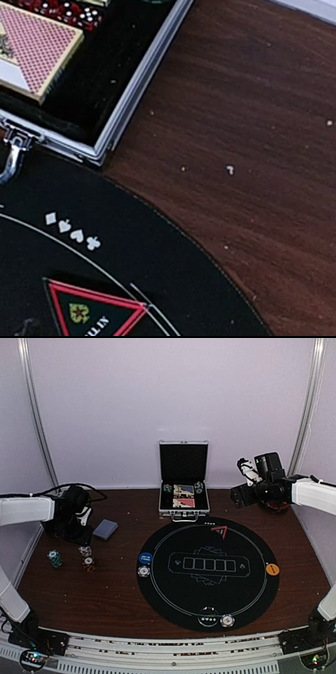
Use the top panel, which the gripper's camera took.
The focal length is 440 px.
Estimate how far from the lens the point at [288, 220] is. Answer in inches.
It's about 11.3 in away.
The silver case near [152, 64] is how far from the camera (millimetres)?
That's 307 mm.
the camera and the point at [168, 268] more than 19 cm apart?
yes
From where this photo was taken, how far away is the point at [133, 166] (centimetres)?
Its depth is about 30.0 cm.
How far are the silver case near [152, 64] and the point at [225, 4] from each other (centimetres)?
Around 9.9 cm.
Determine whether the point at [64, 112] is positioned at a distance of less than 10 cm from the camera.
no
